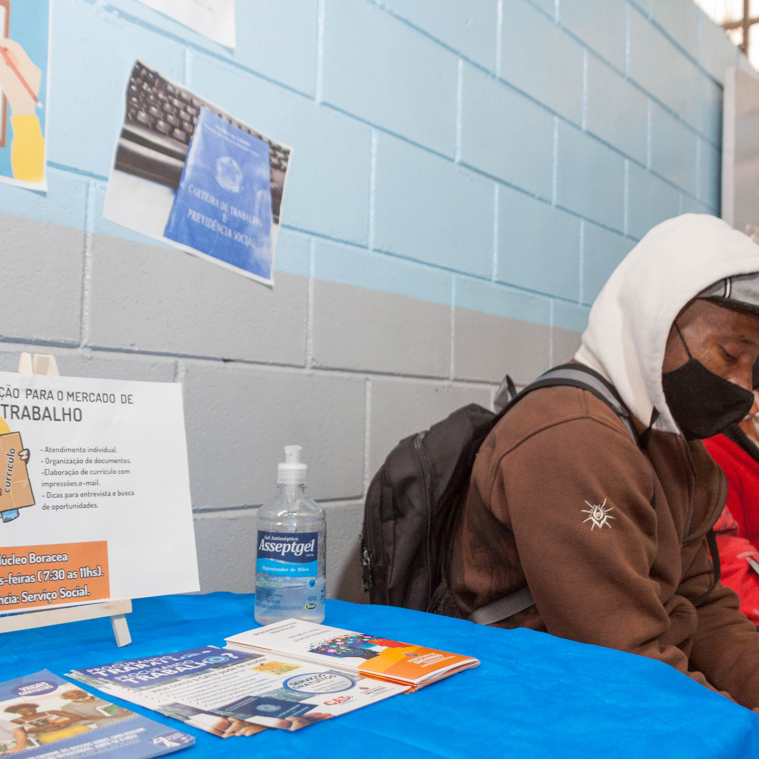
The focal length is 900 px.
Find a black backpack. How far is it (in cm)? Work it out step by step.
Pixel: (439, 499)
Edge pixels: (362, 585), (592, 370)
Apparent size = sqrt((592 - 362)^2 + (585 - 370)^2) = 315 px
Real size ≈ 37.8 cm
Depth = focal length * real size / apparent size = 900 * 37.8 / 315 = 108.0 cm
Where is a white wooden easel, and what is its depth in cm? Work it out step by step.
Pixel: (52, 615)
Edge pixels: (41, 625), (48, 354)
Apparent size = sqrt((48 - 41)^2 + (625 - 354)^2) = 271 px
Real size ≈ 22.5 cm
Depth = focal length * real size / apparent size = 900 * 22.5 / 271 = 74.7 cm
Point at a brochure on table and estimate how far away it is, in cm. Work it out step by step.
Pixel: (236, 689)
Edge pixels: (68, 676), (405, 689)
Apparent size = sqrt((405 - 68)^2 + (689 - 676)^2) = 337 px
Real size ≈ 25.4 cm
Depth = focal length * real size / apparent size = 900 * 25.4 / 337 = 67.8 cm
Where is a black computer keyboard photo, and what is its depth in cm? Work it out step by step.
Pixel: (174, 133)
Edge pixels: (128, 112), (285, 179)
Apparent size = sqrt((285 - 128)^2 + (179 - 112)^2) = 171 px
Real size ≈ 20.1 cm
Depth = focal length * real size / apparent size = 900 * 20.1 / 171 = 105.8 cm
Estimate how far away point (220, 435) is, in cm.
111.5
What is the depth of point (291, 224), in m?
1.206
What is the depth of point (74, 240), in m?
0.981
